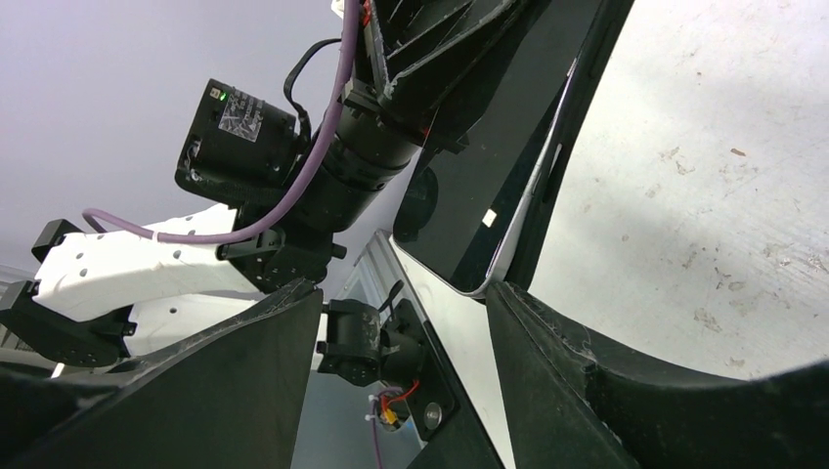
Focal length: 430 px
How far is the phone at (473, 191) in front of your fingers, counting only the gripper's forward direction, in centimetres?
About 3.4 cm

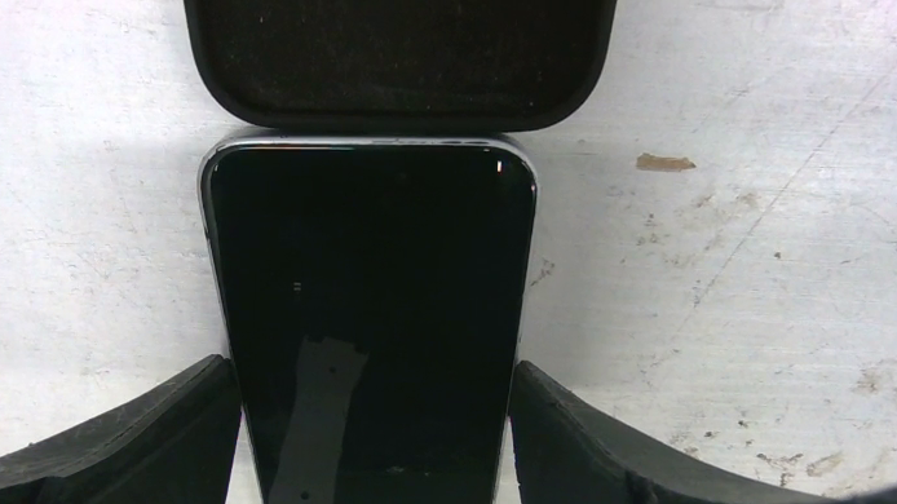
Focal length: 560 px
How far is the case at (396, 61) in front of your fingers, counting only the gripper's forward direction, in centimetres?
About 2.3 cm

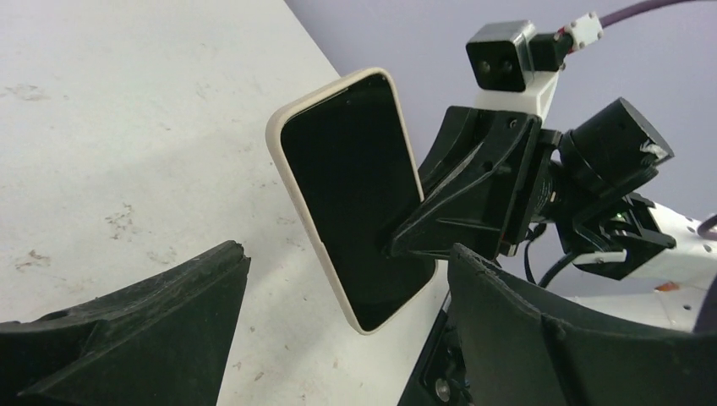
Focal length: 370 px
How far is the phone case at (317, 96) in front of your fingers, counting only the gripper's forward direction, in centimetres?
About 6.4 cm

